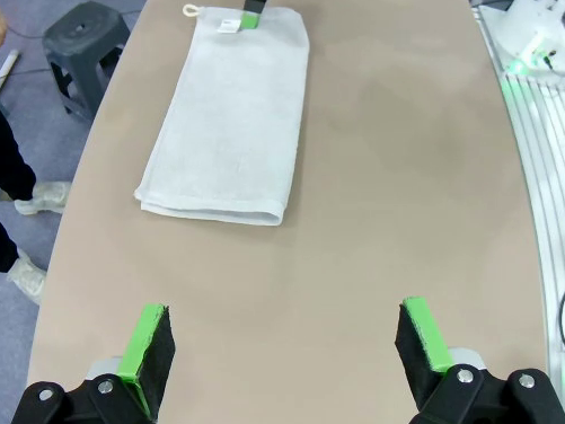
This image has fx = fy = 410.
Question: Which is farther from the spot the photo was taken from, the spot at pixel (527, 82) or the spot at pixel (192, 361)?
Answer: spot at pixel (527, 82)

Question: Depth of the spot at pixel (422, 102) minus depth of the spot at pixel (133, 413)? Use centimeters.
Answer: 46.2

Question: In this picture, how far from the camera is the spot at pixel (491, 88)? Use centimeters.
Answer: 56.6

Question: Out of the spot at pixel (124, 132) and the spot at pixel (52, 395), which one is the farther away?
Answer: spot at pixel (124, 132)

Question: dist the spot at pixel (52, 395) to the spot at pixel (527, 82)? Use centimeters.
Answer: 97.3

